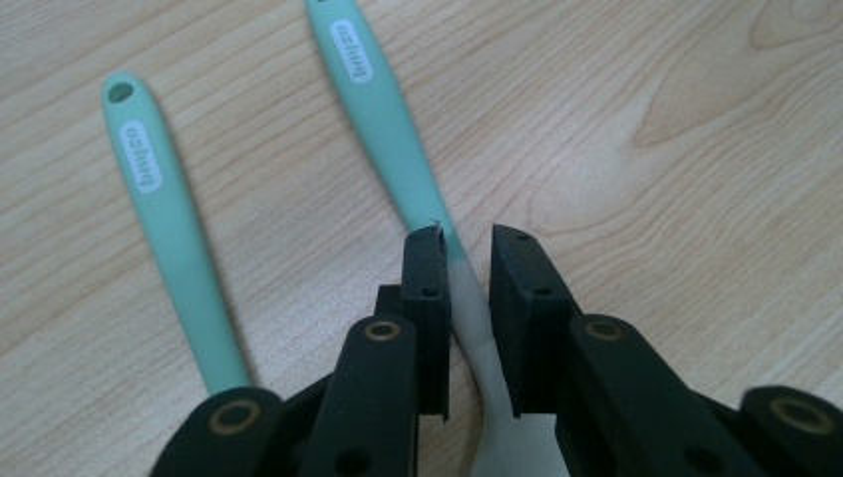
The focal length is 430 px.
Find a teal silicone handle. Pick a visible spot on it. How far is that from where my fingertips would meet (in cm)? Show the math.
Where the fingertips would meet: at (458, 267), depth ≈ 11.4 cm
Teal silicone handle: at (142, 144), depth ≈ 12.1 cm
Forward = object depth - fingertip depth = 12.1 - 11.4 = 0.7 cm
Right of the fingertips ≈ -8.9 cm
Down from the fingertips ≈ -3.4 cm
Total distance = sqrt(forward^2 + right^2 + down^2) = sqrt(0.7^2 + (-8.9)^2 + (-3.4)^2) = 9.6 cm
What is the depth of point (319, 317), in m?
0.114
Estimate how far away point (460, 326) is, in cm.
9.3
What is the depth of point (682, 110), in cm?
13.2
